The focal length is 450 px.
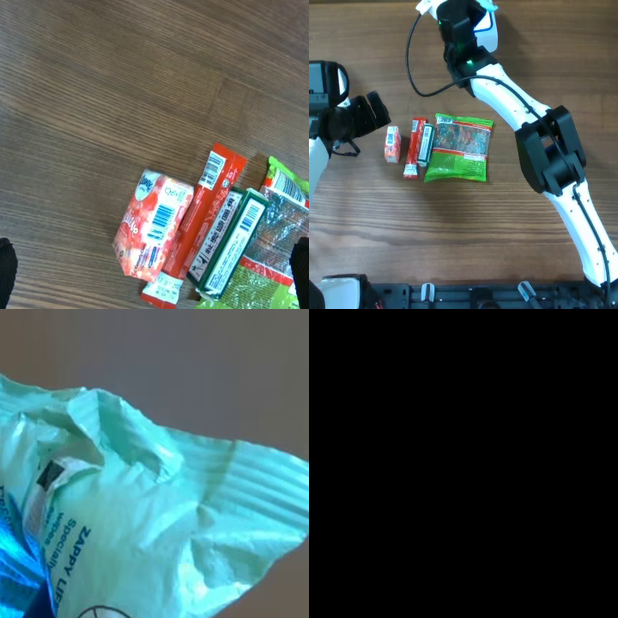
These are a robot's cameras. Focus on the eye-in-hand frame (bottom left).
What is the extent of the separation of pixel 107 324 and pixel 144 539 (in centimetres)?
11.1

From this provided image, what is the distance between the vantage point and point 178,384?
7.00 inches

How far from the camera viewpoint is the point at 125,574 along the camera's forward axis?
2.75 inches

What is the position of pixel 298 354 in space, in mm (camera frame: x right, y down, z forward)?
(52, -40, 168)

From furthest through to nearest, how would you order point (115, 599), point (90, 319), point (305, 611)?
point (305, 611)
point (90, 319)
point (115, 599)

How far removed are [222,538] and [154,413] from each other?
11.5cm

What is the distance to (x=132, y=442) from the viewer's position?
8.4cm

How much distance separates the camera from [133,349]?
16.9 centimetres

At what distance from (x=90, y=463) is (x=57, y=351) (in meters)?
0.10

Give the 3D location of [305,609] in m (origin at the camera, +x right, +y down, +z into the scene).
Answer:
(0.083, 0.081, 0.268)

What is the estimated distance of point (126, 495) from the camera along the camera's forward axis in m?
0.08

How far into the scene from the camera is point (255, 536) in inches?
3.11

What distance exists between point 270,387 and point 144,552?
12.3 cm

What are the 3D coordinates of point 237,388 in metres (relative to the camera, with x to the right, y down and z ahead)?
(0.032, -0.029, 0.178)

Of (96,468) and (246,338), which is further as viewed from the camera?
(246,338)

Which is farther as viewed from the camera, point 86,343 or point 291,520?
point 86,343

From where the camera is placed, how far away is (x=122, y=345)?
0.550 feet

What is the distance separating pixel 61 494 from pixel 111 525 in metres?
0.01

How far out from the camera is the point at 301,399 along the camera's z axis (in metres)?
0.18

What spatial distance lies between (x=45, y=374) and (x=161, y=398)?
4.8cm

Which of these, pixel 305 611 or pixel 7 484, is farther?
pixel 305 611

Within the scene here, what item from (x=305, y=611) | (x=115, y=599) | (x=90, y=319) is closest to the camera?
(x=115, y=599)

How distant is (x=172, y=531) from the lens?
7.5cm
